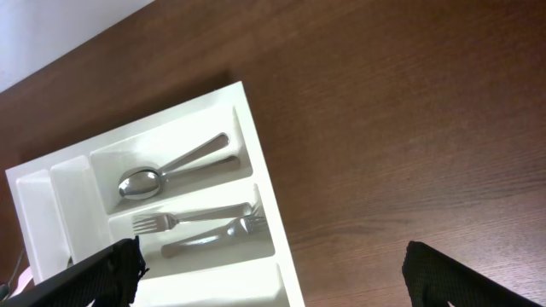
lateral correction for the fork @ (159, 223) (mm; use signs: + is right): -172
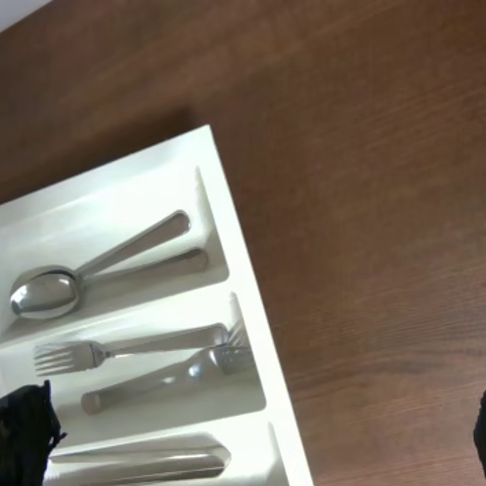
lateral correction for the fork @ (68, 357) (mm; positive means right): -186
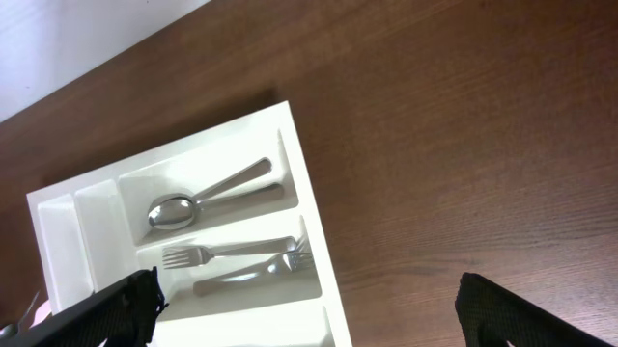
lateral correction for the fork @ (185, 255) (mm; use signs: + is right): -168
